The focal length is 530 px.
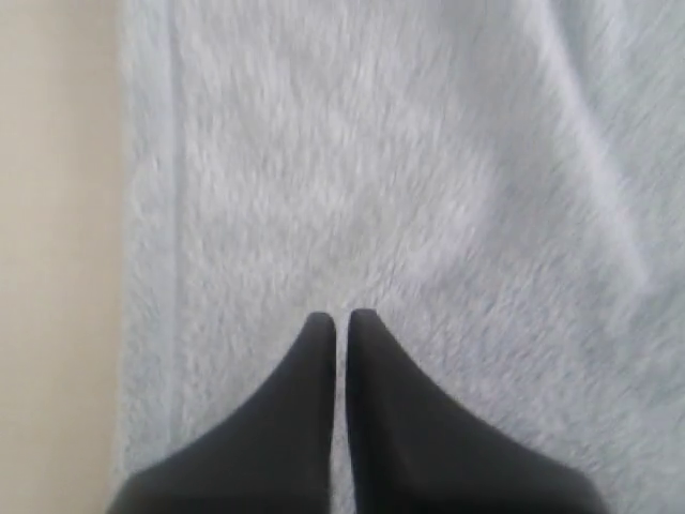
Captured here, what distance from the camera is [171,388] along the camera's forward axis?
0.187 meters

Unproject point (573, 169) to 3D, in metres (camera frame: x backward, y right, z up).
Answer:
(-0.182, 0.080, 0.022)

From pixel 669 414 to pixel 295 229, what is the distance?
0.451 feet

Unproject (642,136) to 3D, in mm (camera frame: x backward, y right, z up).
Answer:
(-183, 104, 33)

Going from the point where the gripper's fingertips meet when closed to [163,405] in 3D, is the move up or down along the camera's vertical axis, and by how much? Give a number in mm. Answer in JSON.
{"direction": "down", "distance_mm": 28}

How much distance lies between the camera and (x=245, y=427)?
0.069m

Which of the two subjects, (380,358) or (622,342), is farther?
(622,342)

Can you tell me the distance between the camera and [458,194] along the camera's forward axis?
0.190m

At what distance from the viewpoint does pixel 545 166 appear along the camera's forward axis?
0.603ft

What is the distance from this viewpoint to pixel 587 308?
179 millimetres

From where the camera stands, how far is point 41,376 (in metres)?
0.192

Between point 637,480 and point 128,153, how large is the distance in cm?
20.8

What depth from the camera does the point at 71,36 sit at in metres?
0.211

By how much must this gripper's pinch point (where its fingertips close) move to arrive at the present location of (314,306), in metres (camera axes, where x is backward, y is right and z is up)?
(-0.068, -0.011, 0.006)

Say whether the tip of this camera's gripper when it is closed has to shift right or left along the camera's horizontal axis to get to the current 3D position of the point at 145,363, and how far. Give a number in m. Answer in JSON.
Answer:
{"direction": "left", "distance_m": 0.071}

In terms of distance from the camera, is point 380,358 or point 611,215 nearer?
point 380,358

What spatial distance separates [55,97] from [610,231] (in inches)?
8.34

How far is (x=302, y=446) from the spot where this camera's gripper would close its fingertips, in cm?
5.7

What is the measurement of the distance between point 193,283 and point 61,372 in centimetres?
5.6

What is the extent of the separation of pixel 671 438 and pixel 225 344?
0.150 metres

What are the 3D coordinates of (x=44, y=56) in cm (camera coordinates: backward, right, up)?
(-21.1, -11.7, 7.0)

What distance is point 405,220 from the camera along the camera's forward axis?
7.47 inches

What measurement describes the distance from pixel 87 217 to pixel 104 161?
2.3cm

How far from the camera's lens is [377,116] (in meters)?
0.195

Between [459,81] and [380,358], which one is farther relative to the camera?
[459,81]
